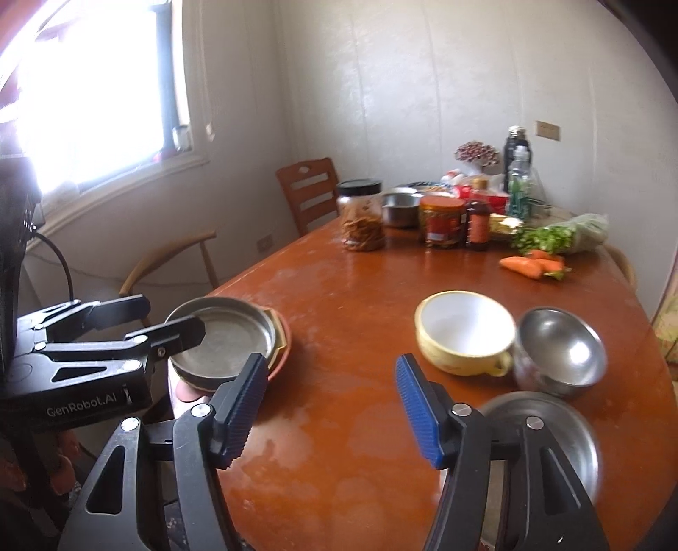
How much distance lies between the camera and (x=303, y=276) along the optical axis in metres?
0.478

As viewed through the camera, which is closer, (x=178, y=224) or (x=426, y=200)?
(x=426, y=200)

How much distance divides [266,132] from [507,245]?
1314 millimetres

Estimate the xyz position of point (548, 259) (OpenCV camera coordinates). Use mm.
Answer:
(428, -61, 389)

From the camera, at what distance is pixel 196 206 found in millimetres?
1014

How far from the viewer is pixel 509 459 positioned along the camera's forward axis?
2.31 inches

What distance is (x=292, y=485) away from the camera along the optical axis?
0.174 meters

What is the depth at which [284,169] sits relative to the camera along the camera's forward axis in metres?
1.142

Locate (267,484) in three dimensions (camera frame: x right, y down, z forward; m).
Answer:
(-0.057, 0.167, 0.173)

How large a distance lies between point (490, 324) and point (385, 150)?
3.937 feet

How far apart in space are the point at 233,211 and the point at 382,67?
3.505 feet

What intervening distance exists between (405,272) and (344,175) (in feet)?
3.723

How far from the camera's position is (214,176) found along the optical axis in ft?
3.438

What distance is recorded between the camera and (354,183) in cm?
51.3

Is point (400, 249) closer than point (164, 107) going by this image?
Yes

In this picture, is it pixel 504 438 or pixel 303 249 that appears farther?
pixel 303 249

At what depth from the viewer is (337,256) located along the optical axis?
1.768 feet
